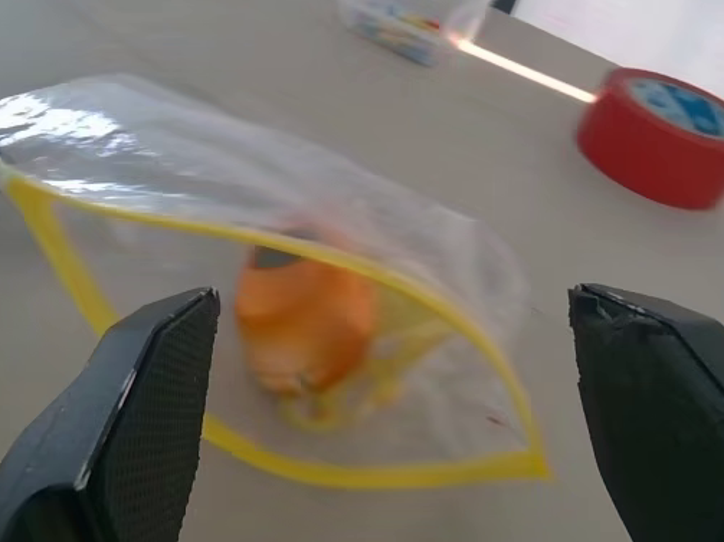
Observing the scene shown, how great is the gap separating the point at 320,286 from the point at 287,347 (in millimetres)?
21

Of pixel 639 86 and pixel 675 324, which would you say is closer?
pixel 675 324

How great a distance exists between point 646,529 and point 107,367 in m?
0.073

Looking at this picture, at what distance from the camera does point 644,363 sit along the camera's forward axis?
0.077 m

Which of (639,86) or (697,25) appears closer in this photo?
(639,86)

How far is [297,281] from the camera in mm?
171

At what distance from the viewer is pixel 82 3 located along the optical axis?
35.1 centimetres

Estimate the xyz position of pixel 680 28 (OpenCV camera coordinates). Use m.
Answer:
(0.372, -0.285, 0.656)

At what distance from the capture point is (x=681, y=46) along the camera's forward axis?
0.662 meters

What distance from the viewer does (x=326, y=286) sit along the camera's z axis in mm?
170

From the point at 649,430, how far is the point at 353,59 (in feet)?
1.214

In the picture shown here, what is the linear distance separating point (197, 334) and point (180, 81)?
26.2 cm

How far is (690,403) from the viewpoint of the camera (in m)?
0.068

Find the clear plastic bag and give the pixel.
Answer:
[248, 186]

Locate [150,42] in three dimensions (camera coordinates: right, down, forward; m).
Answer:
(-0.131, -0.142, 0.338)

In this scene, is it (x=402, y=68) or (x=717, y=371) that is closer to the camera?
(x=717, y=371)

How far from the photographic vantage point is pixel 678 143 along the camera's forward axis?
0.344 metres

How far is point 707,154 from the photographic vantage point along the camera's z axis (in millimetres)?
343
